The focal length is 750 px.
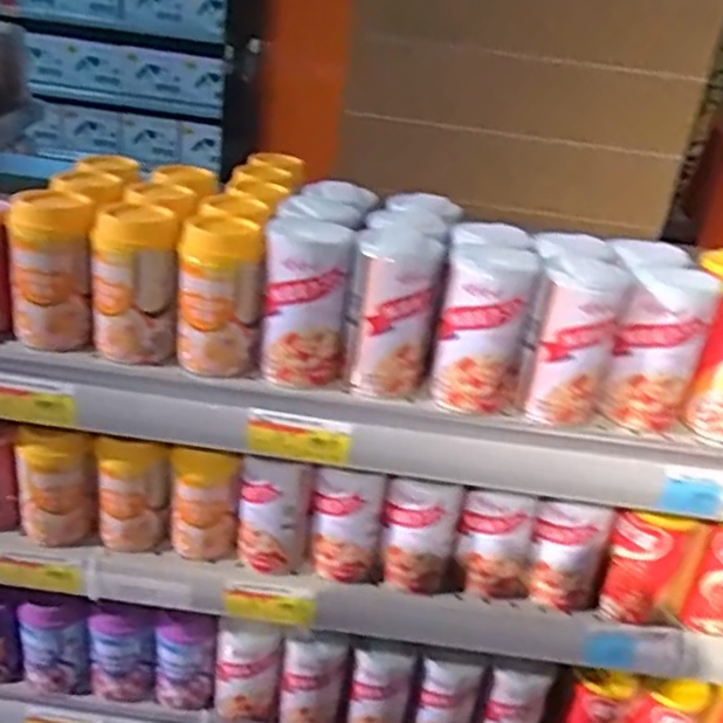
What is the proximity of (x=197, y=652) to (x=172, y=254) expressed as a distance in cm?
41.3

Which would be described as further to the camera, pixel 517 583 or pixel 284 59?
pixel 284 59

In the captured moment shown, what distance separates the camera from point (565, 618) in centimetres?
66.3

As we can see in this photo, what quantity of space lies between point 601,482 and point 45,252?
46.8 cm

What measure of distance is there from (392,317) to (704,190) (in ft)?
2.684

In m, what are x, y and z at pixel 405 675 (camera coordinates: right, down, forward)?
(0.042, 0.298, 0.709)

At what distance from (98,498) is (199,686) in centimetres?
23.9

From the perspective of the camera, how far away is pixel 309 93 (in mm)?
1202

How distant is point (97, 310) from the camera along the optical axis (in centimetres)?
58.0

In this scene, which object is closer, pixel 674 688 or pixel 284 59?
pixel 674 688

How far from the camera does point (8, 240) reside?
0.575m

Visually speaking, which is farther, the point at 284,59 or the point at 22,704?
the point at 284,59

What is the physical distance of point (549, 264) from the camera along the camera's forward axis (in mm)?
540

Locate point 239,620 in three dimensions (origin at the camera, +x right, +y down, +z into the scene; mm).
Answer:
(-116, 245, 708)

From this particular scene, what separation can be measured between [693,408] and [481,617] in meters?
0.259

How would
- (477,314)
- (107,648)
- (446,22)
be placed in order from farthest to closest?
(446,22), (107,648), (477,314)

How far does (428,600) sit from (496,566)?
0.225ft

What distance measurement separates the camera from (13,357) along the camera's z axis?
1.977 ft

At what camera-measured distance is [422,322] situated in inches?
21.94

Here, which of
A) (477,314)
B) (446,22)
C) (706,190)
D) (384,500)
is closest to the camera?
(477,314)

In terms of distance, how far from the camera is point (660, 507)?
0.577m

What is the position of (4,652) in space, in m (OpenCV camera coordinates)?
(-0.369, 0.300, 0.772)

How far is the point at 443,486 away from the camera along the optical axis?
2.062ft
